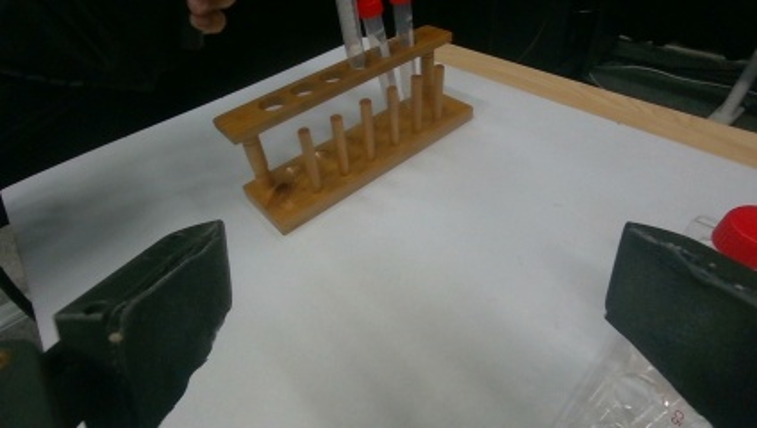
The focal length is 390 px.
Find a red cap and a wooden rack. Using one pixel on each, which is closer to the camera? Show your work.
Red cap: pixel (734, 234), depth ≈ 12.9 cm
Wooden rack: pixel (293, 191), depth ≈ 33.5 cm
Depths: 12.9 < 33.5
Answer: red cap
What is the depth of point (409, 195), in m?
0.34
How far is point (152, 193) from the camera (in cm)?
37.7
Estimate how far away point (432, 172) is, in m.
0.36
